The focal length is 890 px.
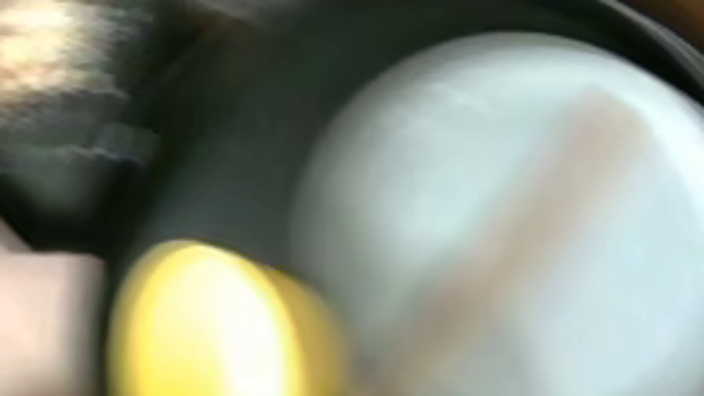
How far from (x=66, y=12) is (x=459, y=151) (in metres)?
0.304

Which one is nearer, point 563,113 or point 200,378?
point 563,113

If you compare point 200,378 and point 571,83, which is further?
point 200,378

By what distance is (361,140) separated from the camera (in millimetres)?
463

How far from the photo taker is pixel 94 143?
1.806ft

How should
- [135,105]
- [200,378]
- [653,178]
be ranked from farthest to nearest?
1. [135,105]
2. [200,378]
3. [653,178]

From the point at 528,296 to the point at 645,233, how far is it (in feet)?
0.174

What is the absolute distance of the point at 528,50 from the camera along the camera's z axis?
0.424 m

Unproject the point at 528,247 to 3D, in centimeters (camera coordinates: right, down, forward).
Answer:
(7.3, 2.1, 41.4)

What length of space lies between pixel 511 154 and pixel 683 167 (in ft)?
0.225

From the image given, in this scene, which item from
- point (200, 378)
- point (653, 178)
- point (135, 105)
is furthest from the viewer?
point (135, 105)

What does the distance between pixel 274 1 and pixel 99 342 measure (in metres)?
0.222

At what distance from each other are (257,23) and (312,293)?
0.154 metres

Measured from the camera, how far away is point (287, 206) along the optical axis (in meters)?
0.478

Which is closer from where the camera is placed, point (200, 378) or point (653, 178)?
point (653, 178)

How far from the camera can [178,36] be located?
0.532 meters

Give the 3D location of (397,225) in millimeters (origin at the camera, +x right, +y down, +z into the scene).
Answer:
(19, 13, 444)

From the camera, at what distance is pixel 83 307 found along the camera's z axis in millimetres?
518

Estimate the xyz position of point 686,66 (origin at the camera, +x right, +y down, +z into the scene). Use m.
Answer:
(0.128, -0.053, 0.384)

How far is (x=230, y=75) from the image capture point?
0.506 metres

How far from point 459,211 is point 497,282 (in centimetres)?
3.7

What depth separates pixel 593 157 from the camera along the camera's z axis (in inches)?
16.10

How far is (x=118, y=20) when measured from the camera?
56.0 centimetres
